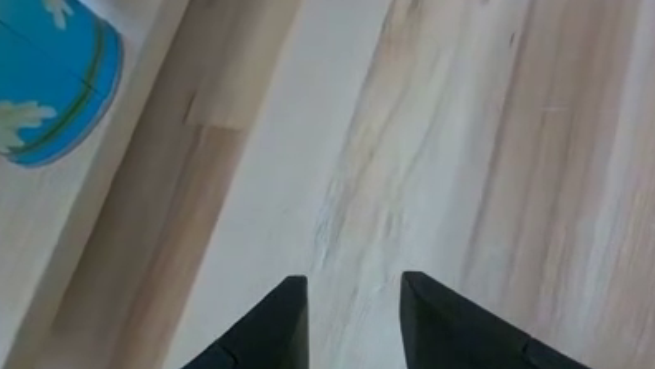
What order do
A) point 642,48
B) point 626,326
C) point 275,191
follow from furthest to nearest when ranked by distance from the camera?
point 275,191, point 642,48, point 626,326

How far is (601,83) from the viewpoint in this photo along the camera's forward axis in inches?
6.74

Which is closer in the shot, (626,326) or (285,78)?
(626,326)

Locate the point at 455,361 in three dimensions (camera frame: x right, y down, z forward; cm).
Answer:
(1.8, 2.5, 7.6)

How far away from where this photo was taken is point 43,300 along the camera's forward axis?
17.6 centimetres

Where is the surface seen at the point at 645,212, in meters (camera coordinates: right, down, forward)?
(0.088, 0.008, 0.152)

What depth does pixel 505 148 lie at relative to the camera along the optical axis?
0.576ft

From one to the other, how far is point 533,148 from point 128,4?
0.163 m

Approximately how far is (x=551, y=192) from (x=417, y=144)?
4.7 centimetres

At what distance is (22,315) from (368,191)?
0.124m

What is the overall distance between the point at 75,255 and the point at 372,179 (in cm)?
10.8

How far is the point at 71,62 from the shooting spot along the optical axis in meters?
0.180

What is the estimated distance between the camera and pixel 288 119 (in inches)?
8.51

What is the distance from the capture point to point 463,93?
0.189 m

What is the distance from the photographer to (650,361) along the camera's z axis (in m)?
0.138

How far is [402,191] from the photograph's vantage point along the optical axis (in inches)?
7.26

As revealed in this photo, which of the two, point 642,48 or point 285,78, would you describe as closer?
point 642,48

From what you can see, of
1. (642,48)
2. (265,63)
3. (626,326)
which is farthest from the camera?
(265,63)

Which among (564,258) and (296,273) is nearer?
(564,258)

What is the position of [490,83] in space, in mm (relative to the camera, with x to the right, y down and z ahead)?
(55, -34, 187)

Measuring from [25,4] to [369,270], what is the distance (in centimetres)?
13.8

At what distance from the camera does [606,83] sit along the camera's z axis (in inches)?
6.72

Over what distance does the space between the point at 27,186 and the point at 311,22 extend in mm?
132
